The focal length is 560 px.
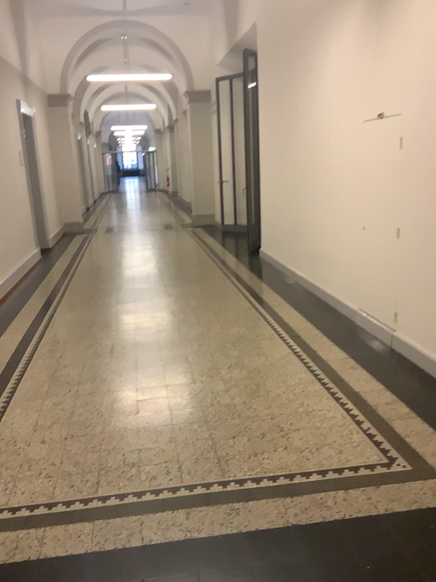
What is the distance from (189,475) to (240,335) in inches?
82.8

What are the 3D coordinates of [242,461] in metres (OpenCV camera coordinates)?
(0.12, 0.86, 2.81)

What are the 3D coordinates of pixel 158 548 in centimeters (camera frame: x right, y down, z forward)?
(-23, 100, 218)

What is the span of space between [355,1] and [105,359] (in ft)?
11.6

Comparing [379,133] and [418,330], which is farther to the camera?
[379,133]

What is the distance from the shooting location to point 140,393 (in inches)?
145

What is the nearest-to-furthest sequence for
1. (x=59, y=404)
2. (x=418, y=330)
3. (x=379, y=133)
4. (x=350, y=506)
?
(x=350, y=506) → (x=59, y=404) → (x=418, y=330) → (x=379, y=133)

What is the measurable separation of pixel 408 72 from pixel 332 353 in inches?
81.4

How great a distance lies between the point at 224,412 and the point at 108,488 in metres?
0.96

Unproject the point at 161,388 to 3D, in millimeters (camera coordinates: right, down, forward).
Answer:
(-380, 651, 3740)

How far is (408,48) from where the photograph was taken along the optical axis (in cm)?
381

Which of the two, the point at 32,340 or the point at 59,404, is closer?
the point at 59,404

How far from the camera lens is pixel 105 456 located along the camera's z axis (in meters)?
2.91

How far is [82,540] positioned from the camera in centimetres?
226

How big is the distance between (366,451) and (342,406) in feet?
1.75

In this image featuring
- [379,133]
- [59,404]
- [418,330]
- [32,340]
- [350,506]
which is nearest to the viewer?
[350,506]

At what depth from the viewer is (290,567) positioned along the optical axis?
2.08 meters

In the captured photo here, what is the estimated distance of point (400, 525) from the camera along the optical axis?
2.29 m

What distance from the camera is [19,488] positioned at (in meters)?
2.65

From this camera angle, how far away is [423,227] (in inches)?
149

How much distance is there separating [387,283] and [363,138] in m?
1.23

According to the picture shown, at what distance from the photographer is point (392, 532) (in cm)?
224

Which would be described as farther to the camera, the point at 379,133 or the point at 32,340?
the point at 32,340
